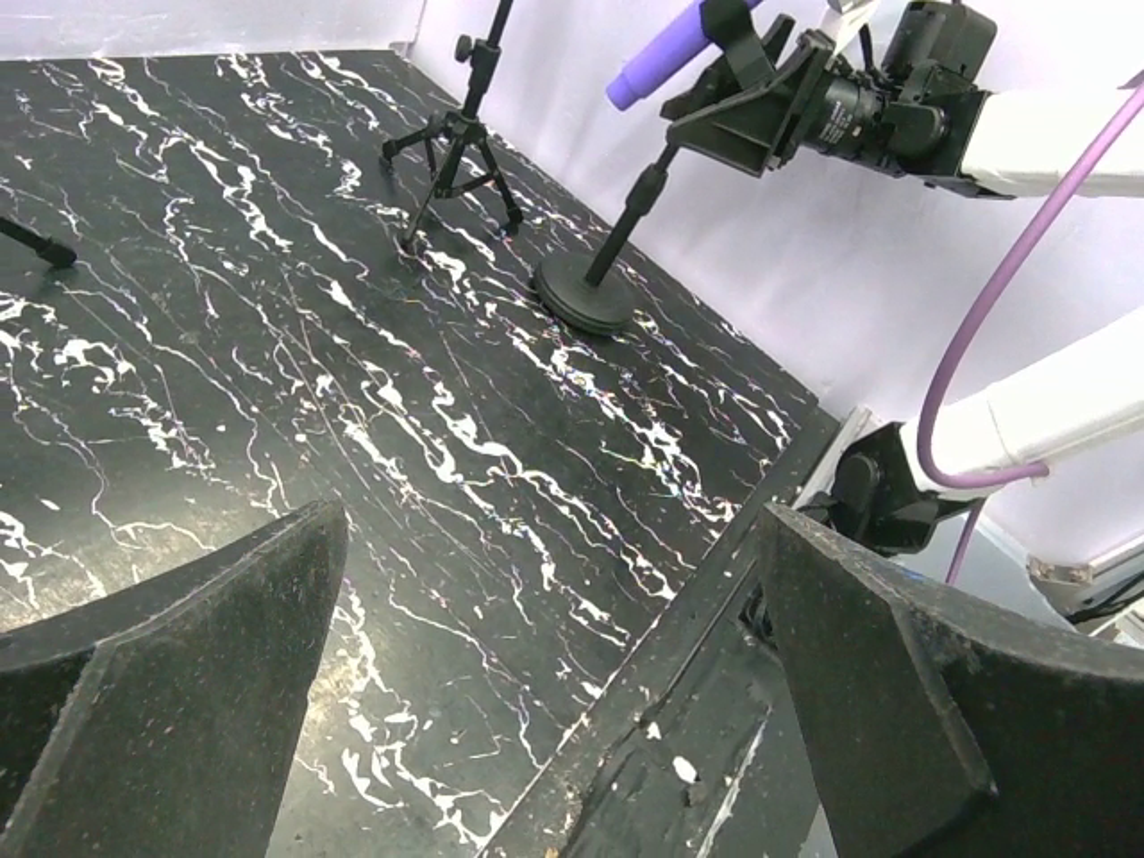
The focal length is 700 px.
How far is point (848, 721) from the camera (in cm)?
10.5
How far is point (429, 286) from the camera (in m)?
0.625
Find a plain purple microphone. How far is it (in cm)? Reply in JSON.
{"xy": [681, 43], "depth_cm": 52.9}
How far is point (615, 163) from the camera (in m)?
0.829
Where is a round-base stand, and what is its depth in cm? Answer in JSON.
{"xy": [601, 311], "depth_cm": 68.5}
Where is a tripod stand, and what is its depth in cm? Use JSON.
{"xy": [458, 126], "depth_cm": 63.7}
